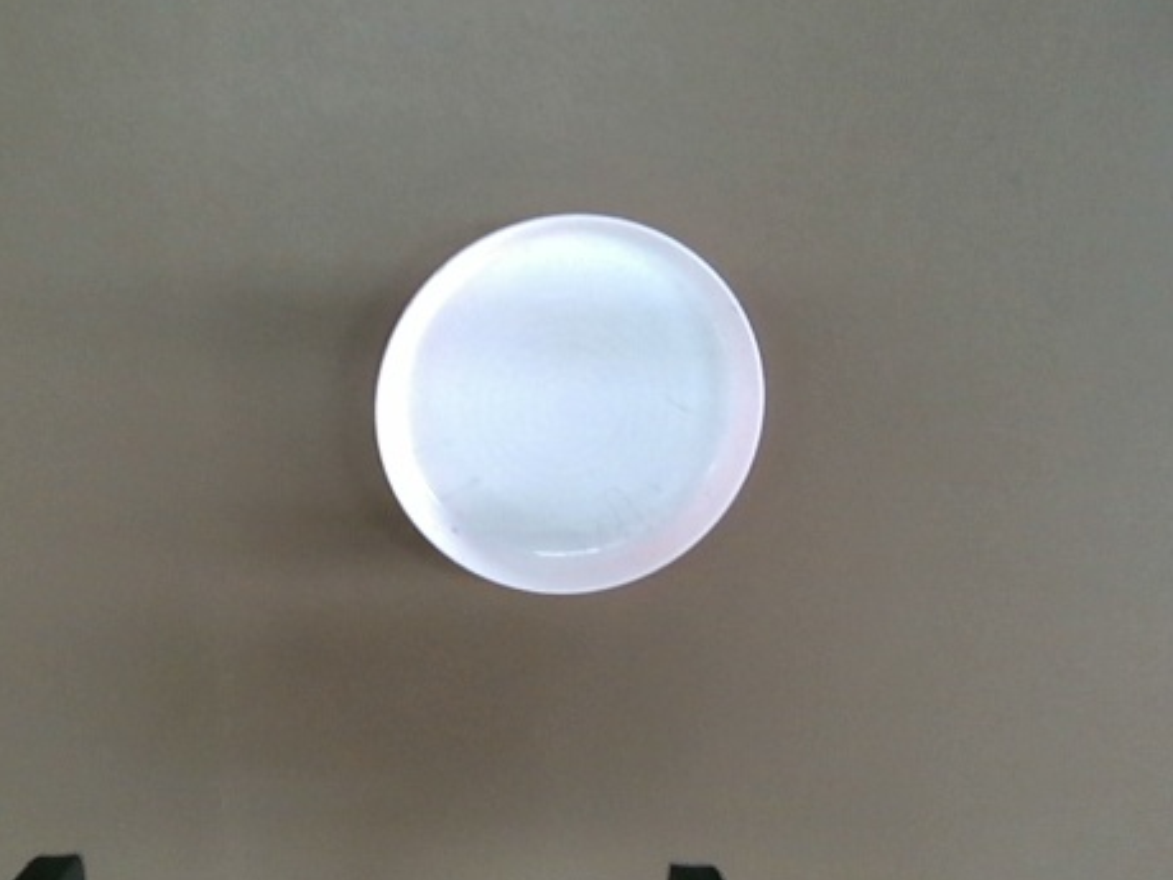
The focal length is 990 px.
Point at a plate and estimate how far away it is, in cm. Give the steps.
Position in the image: (572, 394)
Edges: (376, 404), (763, 404)
Apparent span = 763 - 376 = 387 px
Real span ≈ 18.5 cm
Distance = focal length * real span / apparent span = 990 * 18.5 / 387 = 47.3 cm
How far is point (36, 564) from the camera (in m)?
0.514
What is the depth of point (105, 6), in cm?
42.2
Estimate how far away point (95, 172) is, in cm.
44.6
